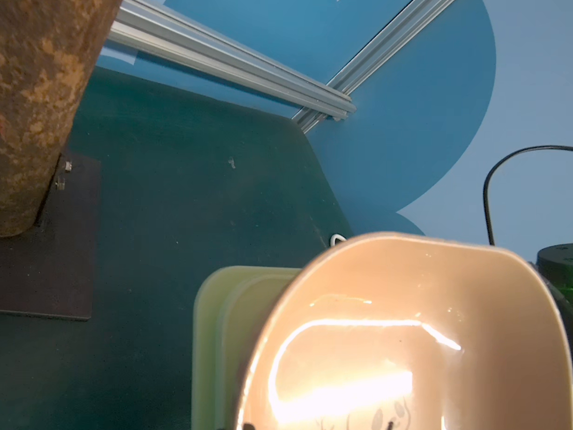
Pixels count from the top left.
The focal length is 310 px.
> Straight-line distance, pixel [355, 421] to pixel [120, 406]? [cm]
They're about 15.7 cm apart.
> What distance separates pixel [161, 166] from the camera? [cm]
About 32.1 cm.
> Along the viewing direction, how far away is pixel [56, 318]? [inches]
Roughly 7.2 in from the viewpoint.
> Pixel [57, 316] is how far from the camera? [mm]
181 mm.
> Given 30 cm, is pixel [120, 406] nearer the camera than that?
Yes
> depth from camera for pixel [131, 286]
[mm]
About 235 mm.
